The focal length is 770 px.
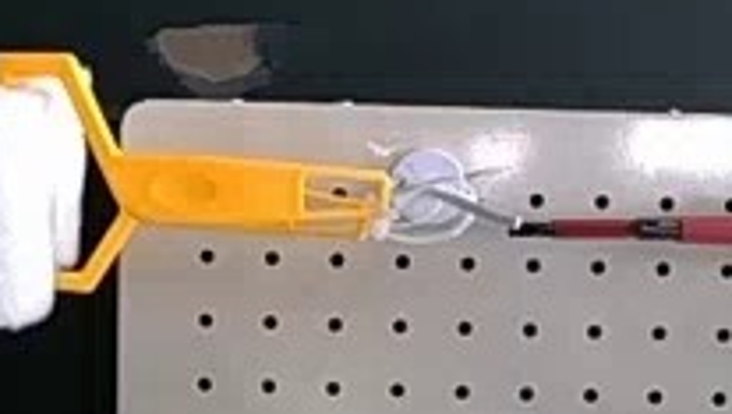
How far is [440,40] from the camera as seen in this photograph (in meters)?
0.383

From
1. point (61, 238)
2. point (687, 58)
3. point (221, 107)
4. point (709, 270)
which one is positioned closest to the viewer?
point (61, 238)

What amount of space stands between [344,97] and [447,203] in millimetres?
78

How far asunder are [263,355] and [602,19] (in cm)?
23.0

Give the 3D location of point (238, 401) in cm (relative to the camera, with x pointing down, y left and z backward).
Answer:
(8.9, 5.9, -34.4)

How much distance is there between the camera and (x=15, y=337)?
0.354 metres

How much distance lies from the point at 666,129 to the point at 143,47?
24.6 cm

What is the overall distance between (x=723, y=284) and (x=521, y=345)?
94 millimetres

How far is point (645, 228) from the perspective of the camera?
0.301 metres

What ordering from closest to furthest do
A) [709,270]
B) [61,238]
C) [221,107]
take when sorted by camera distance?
[61,238] < [221,107] < [709,270]

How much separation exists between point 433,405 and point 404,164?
0.361 ft

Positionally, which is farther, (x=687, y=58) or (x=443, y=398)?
(x=687, y=58)

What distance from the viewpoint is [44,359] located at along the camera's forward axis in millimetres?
356

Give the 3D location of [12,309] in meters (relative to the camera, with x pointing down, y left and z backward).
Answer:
(0.035, 0.119, -0.244)

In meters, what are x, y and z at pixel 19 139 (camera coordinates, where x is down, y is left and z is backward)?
(-0.022, 0.114, -0.239)

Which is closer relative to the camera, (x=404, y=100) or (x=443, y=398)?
(x=443, y=398)

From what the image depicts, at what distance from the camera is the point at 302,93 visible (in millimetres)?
379

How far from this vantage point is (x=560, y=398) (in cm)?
36.1

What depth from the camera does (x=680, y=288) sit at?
36.5cm

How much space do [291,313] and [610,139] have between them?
161mm

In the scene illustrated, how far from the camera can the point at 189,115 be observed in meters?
0.335

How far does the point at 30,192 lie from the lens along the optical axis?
244mm

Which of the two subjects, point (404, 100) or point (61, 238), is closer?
point (61, 238)
